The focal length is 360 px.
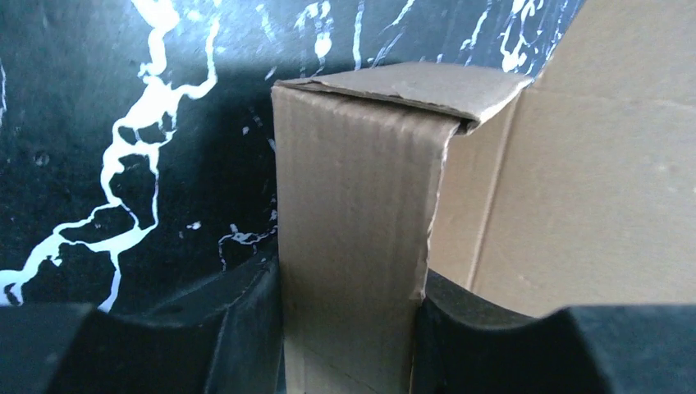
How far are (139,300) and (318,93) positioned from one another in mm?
101

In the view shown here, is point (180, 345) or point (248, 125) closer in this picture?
point (180, 345)

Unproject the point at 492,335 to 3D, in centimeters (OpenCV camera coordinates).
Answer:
(1.9, 1.7, 4.4)

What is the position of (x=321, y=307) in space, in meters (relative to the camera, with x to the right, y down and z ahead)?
(-0.006, 0.030, 0.100)

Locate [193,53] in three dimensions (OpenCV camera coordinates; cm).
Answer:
(-4.5, -4.5, 10.8)

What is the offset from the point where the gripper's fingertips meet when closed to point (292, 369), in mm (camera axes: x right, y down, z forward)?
(-14, 40, -29)

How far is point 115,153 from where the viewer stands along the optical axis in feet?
0.346

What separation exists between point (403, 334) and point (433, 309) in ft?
0.060

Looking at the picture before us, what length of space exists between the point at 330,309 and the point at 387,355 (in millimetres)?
19

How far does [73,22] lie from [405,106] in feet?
0.282

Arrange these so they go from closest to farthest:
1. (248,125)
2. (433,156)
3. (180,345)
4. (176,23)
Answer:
(180,345), (433,156), (176,23), (248,125)

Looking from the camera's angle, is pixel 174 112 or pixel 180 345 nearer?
pixel 180 345

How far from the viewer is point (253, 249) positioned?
150mm

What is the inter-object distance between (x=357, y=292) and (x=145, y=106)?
82 mm

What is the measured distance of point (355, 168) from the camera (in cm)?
7.9

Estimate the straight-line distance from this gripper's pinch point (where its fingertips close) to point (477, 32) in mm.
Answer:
131

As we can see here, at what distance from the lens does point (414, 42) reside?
0.160 meters

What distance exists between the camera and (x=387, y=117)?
0.244ft

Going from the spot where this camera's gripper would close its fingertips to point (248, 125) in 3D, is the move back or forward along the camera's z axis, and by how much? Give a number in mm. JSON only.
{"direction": "back", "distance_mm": 22}

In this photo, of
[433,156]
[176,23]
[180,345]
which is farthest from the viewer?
[176,23]

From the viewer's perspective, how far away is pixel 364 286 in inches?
3.47

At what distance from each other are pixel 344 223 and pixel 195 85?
0.068 metres

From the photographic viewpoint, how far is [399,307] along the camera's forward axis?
9.2cm

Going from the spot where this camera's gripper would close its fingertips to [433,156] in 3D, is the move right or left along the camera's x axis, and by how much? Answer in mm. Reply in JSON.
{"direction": "right", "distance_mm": 21}

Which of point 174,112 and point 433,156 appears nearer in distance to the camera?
point 433,156

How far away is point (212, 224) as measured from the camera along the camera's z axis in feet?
0.438

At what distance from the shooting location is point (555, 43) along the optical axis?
232mm
